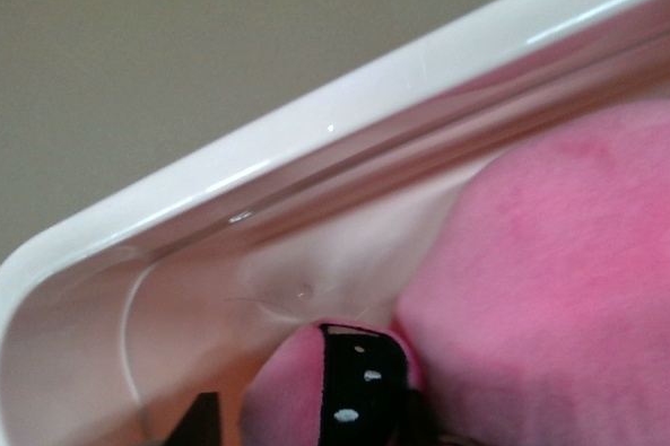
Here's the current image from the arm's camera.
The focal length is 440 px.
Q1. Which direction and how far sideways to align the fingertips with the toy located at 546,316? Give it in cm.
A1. 7.8cm right

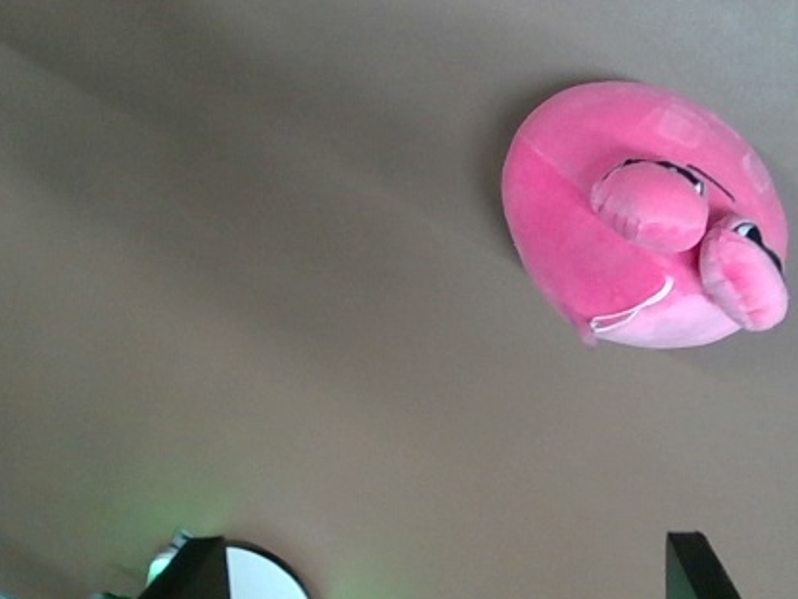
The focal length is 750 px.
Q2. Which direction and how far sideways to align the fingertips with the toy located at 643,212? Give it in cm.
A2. 8.0cm right

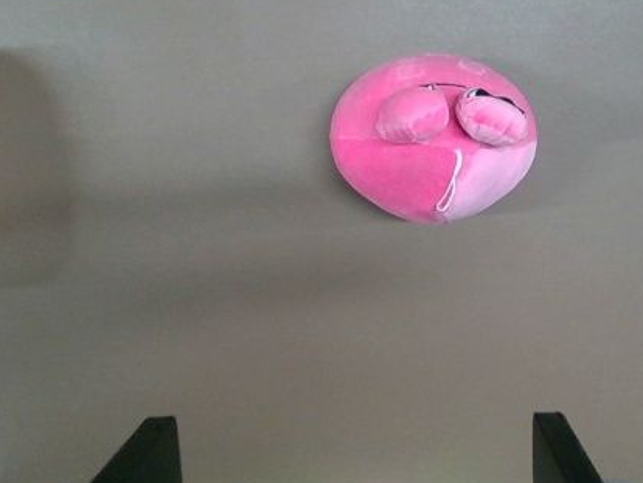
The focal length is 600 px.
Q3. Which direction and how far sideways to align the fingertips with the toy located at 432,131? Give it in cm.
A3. 4.0cm right

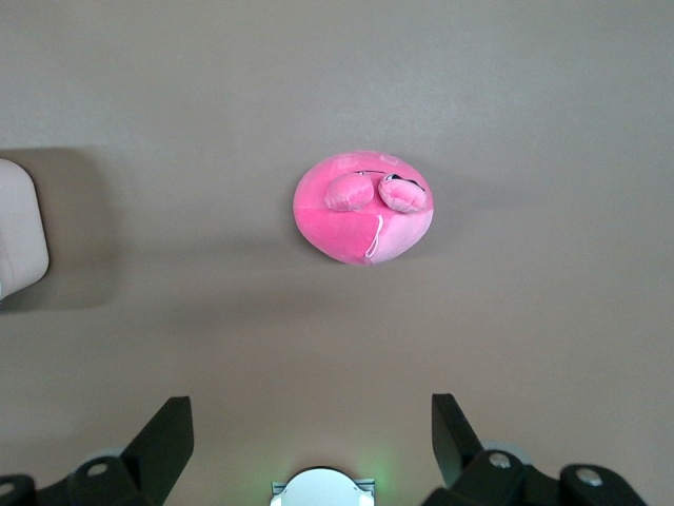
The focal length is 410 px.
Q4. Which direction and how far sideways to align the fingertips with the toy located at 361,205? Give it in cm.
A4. 3.8cm right

